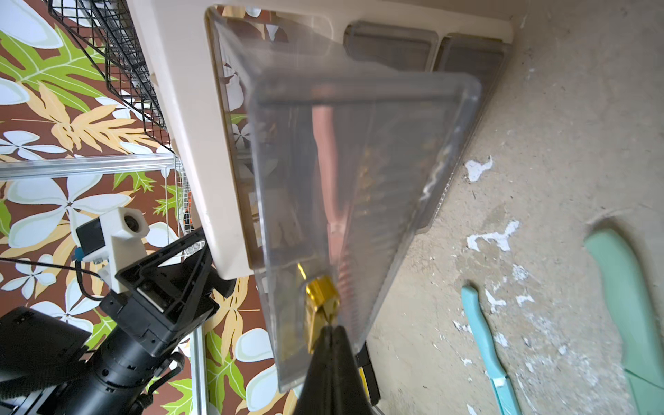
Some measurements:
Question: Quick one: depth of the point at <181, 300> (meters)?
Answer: about 0.192 m

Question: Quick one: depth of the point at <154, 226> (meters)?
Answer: about 0.684 m

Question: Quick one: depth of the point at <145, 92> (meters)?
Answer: about 0.457 m

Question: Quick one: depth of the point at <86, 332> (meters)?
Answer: about 0.226 m

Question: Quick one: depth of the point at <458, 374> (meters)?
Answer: about 0.297 m

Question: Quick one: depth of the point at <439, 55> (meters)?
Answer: about 0.167 m

